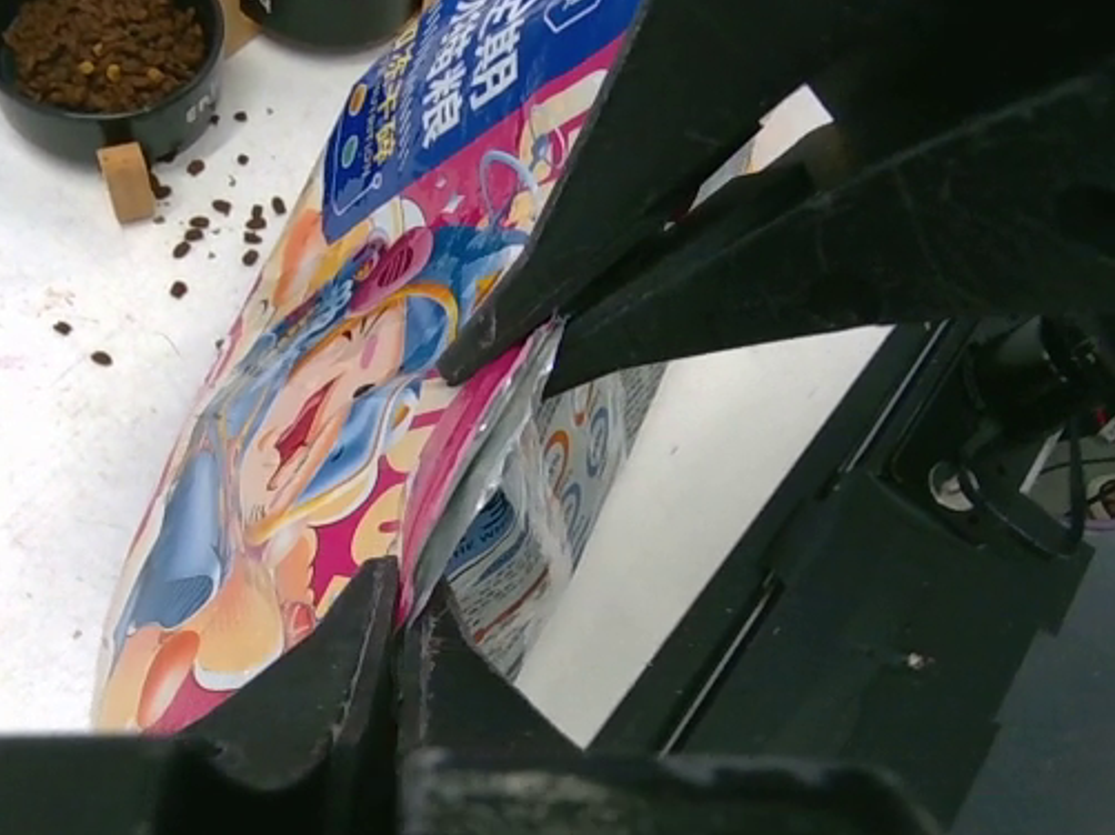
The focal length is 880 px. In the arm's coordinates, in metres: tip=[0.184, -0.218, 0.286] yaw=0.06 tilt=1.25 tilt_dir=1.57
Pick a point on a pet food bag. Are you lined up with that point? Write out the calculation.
Pet food bag: at (329, 454)
Where the gripper would land if lowered vertically: (405, 585)
Offset right in the picture ~ -0.014 m
Offset up in the picture ~ 0.040 m
Picture right, in the arm's axes = (cos(yaw), sin(yaw)) = (cos(0.06), sin(0.06)) = (0.998, 0.060)
Picture up, in the arm's axes = (-sin(yaw), cos(yaw)) = (-0.060, 0.998)
Move = offset right * picture right + offset up * picture up = -0.014 * (0.998, 0.060) + 0.040 * (-0.060, 0.998) = (-0.016, 0.039) m
New position = tip + move = (0.184, -0.218) + (-0.016, 0.039) = (0.168, -0.179) m
Length of the move = sqrt((-0.016)**2 + 0.039**2) = 0.042 m
Lined up (within 0.02 m)? 0.042 >= 0.02, so no
